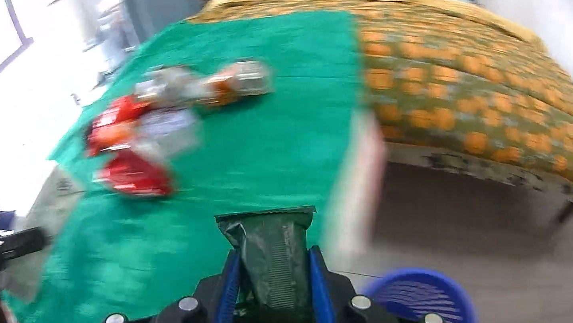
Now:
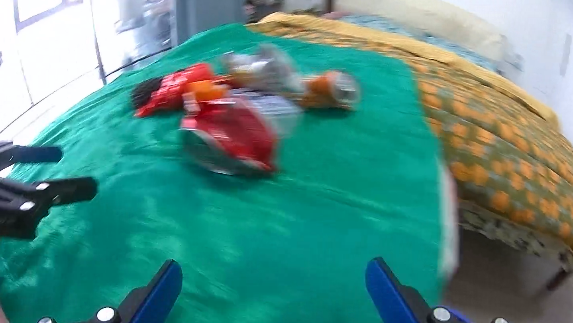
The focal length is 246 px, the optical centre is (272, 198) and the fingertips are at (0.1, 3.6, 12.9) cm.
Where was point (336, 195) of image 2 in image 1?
[229, 200]
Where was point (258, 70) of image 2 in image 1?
[160, 94]
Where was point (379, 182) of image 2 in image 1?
[275, 175]
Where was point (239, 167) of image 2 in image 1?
[145, 197]
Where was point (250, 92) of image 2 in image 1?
[164, 112]
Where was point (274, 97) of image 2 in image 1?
[181, 112]
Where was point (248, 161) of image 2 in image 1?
[146, 192]
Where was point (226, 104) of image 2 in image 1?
[124, 149]
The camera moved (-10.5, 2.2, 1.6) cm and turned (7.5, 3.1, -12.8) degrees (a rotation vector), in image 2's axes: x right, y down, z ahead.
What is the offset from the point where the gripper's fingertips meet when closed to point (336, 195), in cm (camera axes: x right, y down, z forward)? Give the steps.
Same point in image 1: (229, 200)
Lens distortion: small
Without the rotation = (229, 200) rotated by (-7.5, -3.1, 12.8) degrees = (212, 221)
Parallax in x = 212 - 336 = -124 px
Pixels from centre = 212 - 272 = -60 px
Depth = (focal length * move right - pixels from centre * move ahead) / parallax = (246 * (-10.5) - (-60) * 1.6) / (-124) = (-2583 - (-96)) / (-124) = -2487 / (-124) = 20.1 cm
Right of the camera = (x - centre x) * depth / focal length = (336 - 272) * 20.1 / 246 = 5.2 cm
Down from the camera = (y - centre y) * depth / focal length = (195 - 198) * 20.1 / 246 = -0.2 cm
From the fingertips = (right, down, depth) - fingertips = (5.2, -0.2, 20.1) - (0.1, 3.6, 12.9) = (5.1, -3.8, 7.2) cm
Between the fingers? no
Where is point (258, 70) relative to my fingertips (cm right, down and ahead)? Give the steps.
Same point in image 1: (160, 94)
Lens distortion: too large to triangulate
Estimated depth ~ 24.7 cm
Right of the camera ~ -1.5 cm
Down from the camera ~ -14.2 cm
From the fingertips = (right, down, depth) - fingertips = (-1.5, -14.2, 24.7) - (0.1, 3.6, 12.9) = (-1.6, -17.8, 11.8) cm
Between the fingers? no
